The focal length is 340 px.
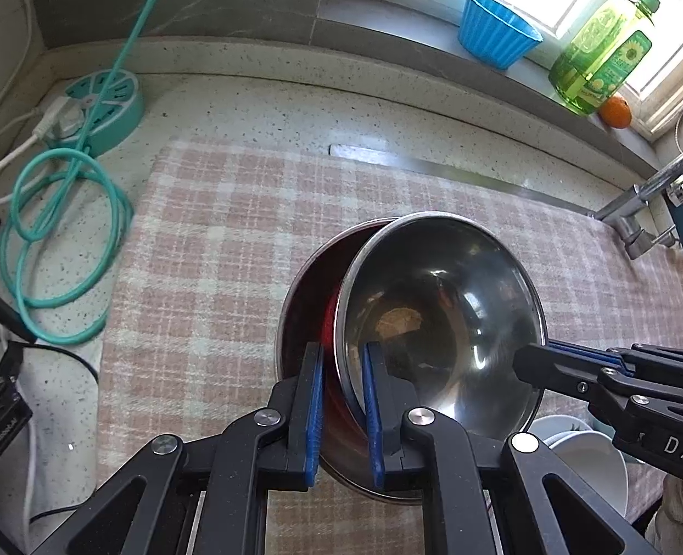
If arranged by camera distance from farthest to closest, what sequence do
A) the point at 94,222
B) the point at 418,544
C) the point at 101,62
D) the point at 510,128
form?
the point at 510,128
the point at 101,62
the point at 94,222
the point at 418,544

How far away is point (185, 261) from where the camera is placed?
20.8cm

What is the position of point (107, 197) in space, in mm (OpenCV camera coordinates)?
(-207, -68, 240)

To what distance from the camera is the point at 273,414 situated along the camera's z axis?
0.266ft

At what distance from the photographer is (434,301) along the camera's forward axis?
166 mm

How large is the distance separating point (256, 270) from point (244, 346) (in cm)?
5.1

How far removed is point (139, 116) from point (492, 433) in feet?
1.283

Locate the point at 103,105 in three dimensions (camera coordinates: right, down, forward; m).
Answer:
(-0.236, -0.166, 0.239)

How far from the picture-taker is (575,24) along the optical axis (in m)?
0.317

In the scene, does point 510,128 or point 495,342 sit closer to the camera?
point 495,342

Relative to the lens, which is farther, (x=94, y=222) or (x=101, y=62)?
(x=101, y=62)

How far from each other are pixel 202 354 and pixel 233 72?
31.3cm

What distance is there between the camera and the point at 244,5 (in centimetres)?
25.3

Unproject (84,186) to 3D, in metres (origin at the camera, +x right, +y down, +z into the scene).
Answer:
(-0.237, -0.080, 0.236)

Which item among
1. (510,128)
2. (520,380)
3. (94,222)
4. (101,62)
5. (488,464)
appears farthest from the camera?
(510,128)

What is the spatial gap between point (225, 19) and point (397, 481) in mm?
402

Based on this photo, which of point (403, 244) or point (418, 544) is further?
point (418, 544)

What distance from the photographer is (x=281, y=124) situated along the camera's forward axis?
315 millimetres

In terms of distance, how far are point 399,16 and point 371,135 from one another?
0.585 feet

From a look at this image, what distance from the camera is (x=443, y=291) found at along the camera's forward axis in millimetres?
166

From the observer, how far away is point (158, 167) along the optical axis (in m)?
0.222

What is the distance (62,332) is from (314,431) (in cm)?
23.7

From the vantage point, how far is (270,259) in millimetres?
225
